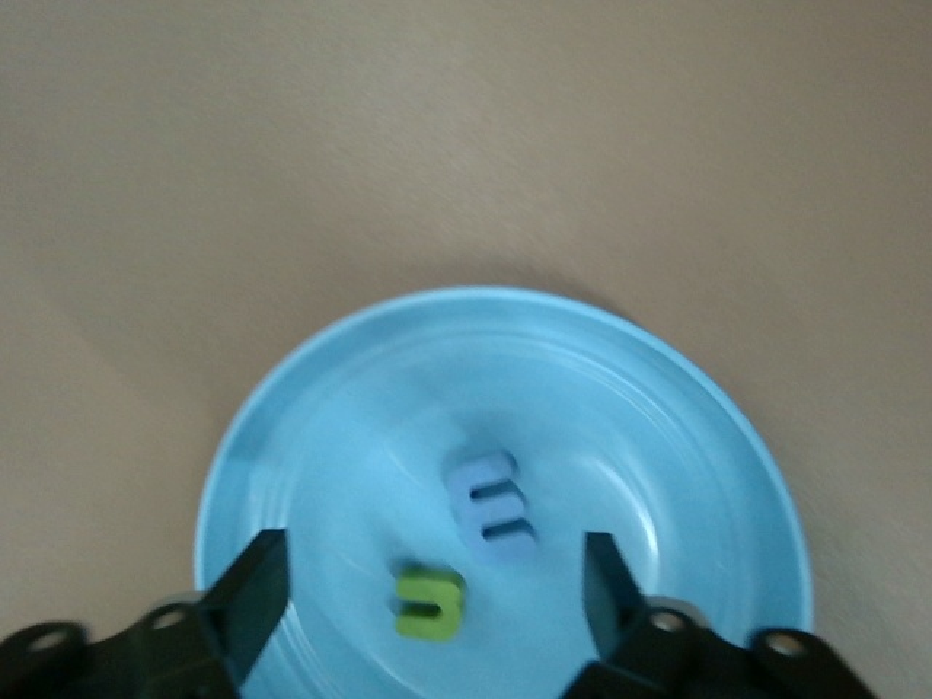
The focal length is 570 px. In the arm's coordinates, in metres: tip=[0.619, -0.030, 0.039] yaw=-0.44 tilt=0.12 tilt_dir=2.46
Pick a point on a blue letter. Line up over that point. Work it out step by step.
Blue letter: pixel (488, 504)
Where the gripper would land: (453, 524)
Offset right in the picture: about 0.013 m
Offset up in the picture: about 0.010 m
Picture right, in the arm's axes = (cos(yaw), sin(yaw)) = (cos(-0.44), sin(-0.44)) = (0.905, -0.426)
Picture up, in the arm's axes = (-sin(yaw), cos(yaw)) = (0.426, 0.905)
Move = offset right * picture right + offset up * picture up = 0.013 * (0.905, -0.426) + 0.010 * (0.426, 0.905) = (0.016, 0.004) m
New position = tip + move = (0.619, -0.030) + (0.016, 0.004) = (0.635, -0.026) m
Length of the move = sqrt(0.016^2 + 0.004^2) = 0.016 m
Lined up to begin with (within 0.02 m)? 0.016 < 0.02, so yes
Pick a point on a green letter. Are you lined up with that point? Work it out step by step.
Green letter: pixel (430, 600)
Where the gripper would land: (453, 524)
Offset right in the picture: about -0.008 m
Offset up in the picture: about -0.027 m
Picture right, in the arm's axes = (cos(yaw), sin(yaw)) = (cos(-0.44), sin(-0.44)) = (0.905, -0.426)
Picture up, in the arm's axes = (-sin(yaw), cos(yaw)) = (0.426, 0.905)
Move = offset right * picture right + offset up * picture up = -0.008 * (0.905, -0.426) + (-0.027) * (0.426, 0.905) = (-0.019, -0.021) m
New position = tip + move = (0.619, -0.030) + (-0.019, -0.021) = (0.600, -0.051) m
Length of the move = sqrt((-0.019)^2 + (-0.021)^2) = 0.028 m
Lined up (within 0.02 m)? 0.028 >= 0.02, so no
